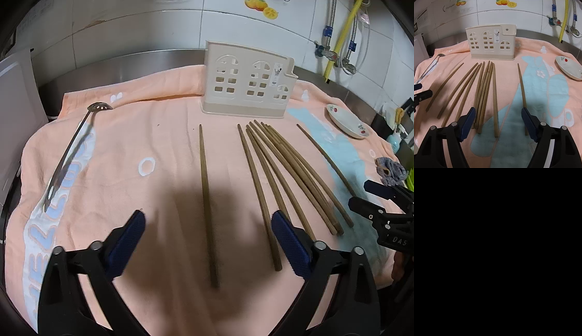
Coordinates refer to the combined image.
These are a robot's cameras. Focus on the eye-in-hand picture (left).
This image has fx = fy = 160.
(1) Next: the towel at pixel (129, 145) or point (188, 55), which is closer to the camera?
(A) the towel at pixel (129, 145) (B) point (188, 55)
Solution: A
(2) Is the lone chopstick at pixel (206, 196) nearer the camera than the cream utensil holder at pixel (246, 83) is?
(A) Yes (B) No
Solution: A
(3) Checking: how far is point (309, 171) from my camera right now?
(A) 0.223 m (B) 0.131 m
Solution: A
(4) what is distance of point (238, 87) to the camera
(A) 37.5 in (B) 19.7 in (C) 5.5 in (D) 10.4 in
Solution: D
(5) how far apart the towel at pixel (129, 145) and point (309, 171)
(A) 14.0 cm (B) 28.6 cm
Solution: B
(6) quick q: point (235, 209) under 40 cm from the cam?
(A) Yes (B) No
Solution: A
